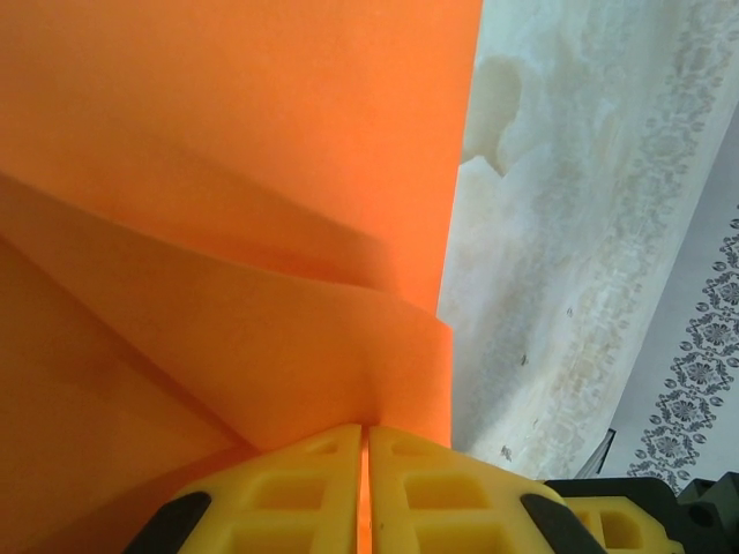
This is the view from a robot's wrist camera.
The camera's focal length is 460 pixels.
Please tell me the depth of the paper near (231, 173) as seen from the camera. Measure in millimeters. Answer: 66 millimeters
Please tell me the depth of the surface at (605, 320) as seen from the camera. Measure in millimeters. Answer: 331 millimeters
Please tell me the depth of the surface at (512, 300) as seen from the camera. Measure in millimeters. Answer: 168 millimeters
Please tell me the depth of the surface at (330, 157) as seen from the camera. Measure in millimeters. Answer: 77 millimeters
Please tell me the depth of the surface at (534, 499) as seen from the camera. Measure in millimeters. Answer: 63 millimeters
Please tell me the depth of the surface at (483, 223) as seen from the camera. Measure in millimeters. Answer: 130 millimeters
